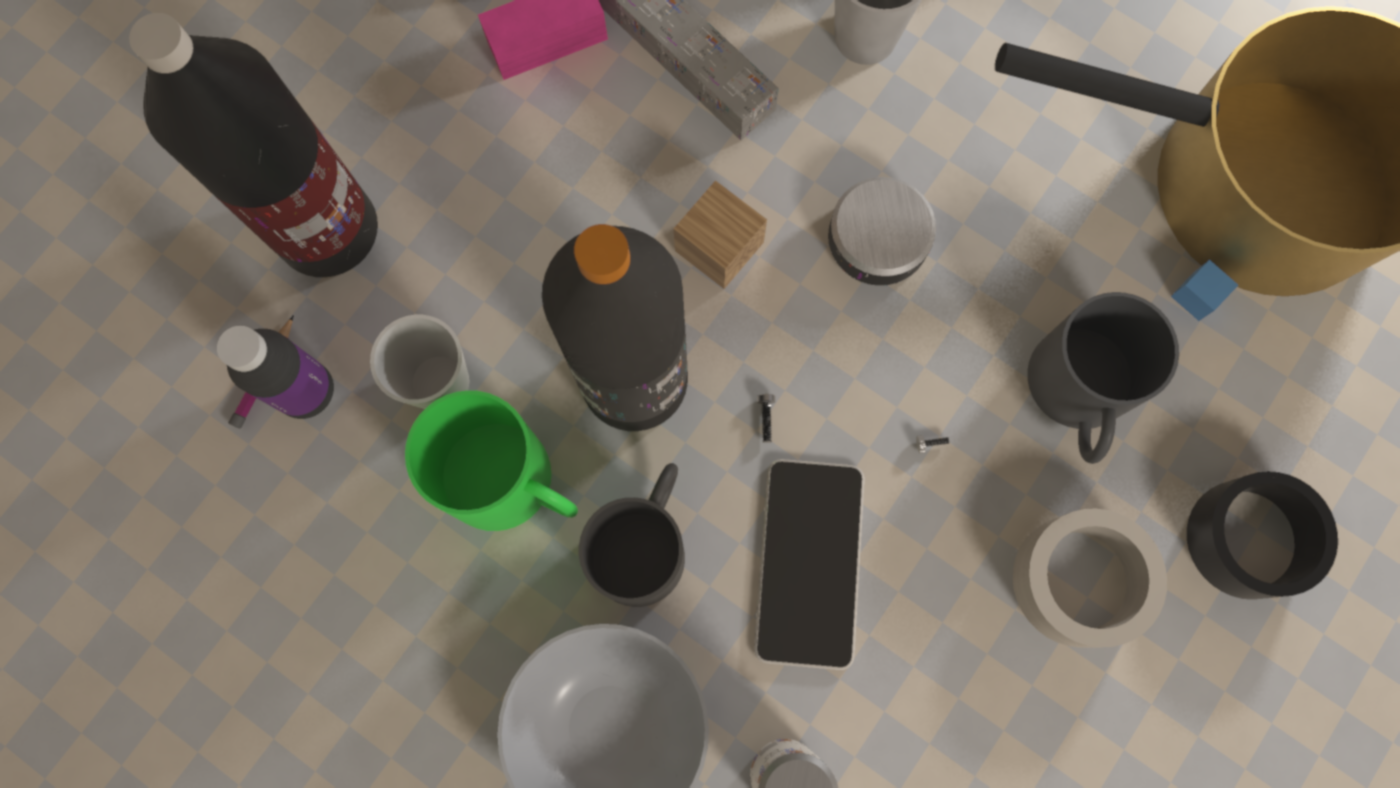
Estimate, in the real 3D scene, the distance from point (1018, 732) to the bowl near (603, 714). 12.5 in
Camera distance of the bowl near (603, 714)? 34.8 in
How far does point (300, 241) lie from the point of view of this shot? 34.8 in
